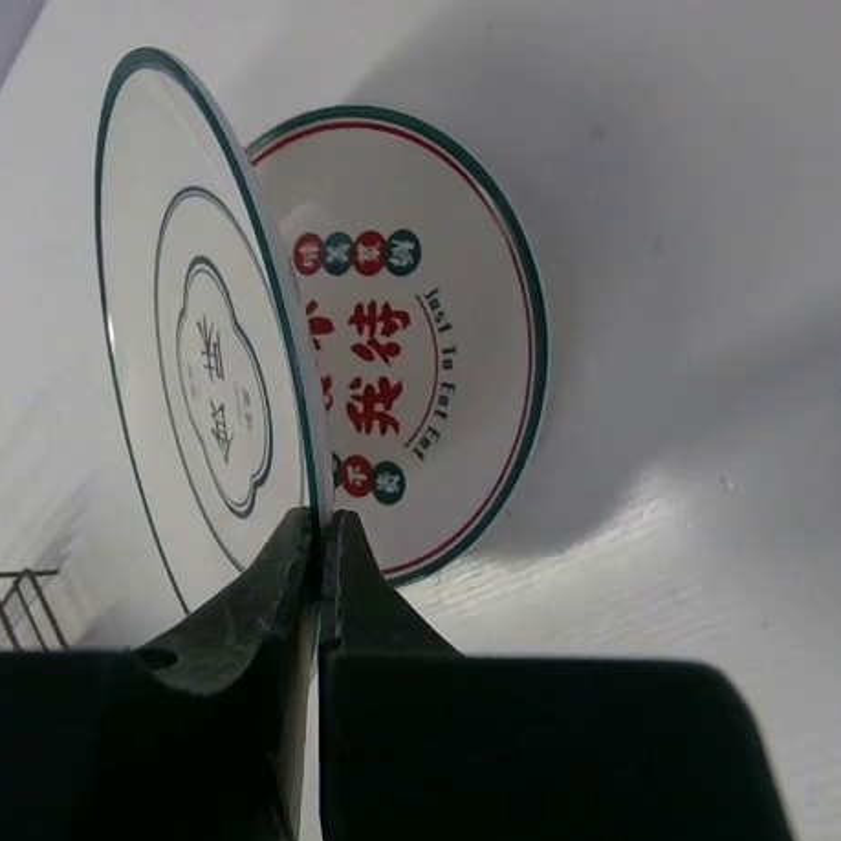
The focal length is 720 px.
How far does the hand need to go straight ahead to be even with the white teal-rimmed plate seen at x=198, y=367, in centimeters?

I'd say 7.3 cm.

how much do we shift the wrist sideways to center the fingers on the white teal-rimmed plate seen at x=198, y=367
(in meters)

Best guess: 0.040 m left.

